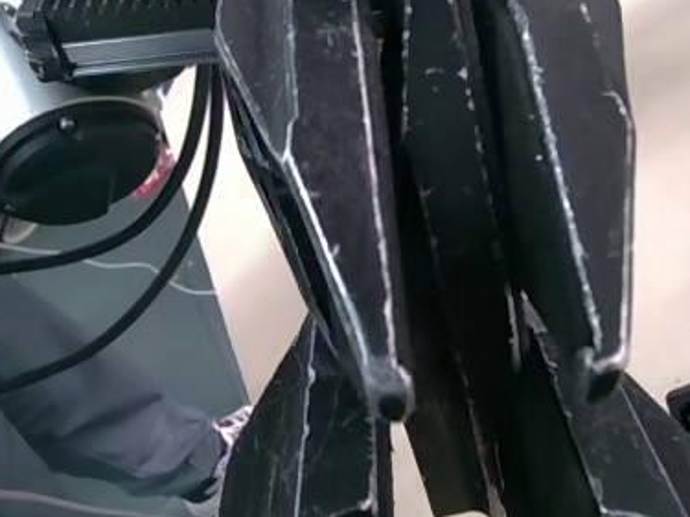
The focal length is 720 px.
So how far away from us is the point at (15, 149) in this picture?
9.4 in
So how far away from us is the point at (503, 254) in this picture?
2.6 in
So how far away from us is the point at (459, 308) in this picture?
2.8 in
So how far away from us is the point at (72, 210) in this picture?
10.6 in
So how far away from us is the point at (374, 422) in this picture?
2.7 in
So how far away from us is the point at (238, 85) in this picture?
2.7 in
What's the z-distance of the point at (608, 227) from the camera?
2.2 in
